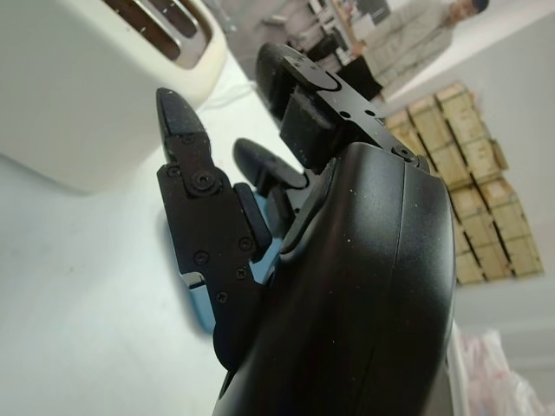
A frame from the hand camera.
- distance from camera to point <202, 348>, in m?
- 0.27 meters.
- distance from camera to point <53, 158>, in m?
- 0.20 meters.
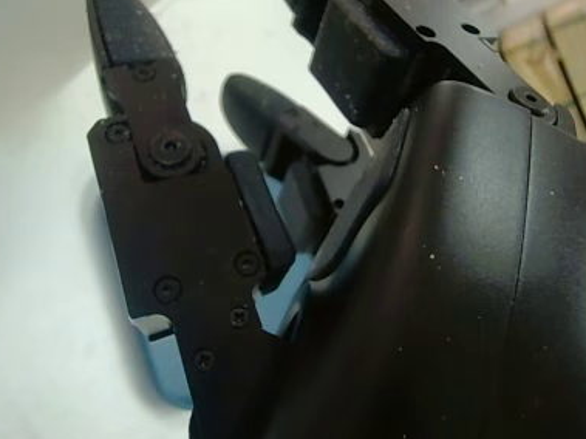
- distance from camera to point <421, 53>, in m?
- 0.09 meters.
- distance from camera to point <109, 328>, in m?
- 0.27 meters.
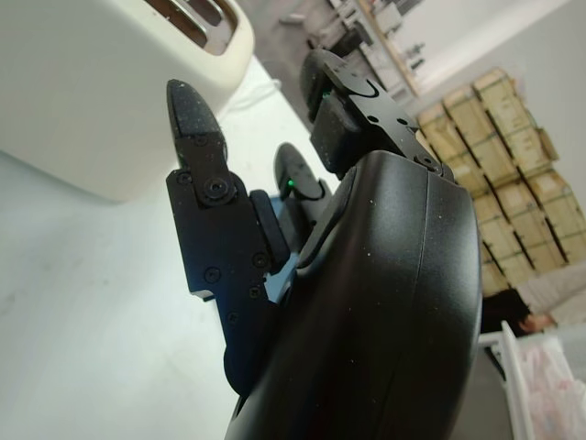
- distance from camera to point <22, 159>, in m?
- 0.19 meters.
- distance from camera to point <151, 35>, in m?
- 0.13 meters.
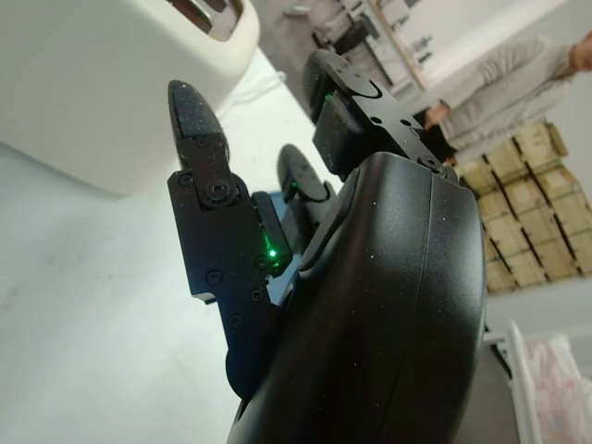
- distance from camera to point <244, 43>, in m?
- 0.18 meters.
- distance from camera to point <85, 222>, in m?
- 0.22 meters.
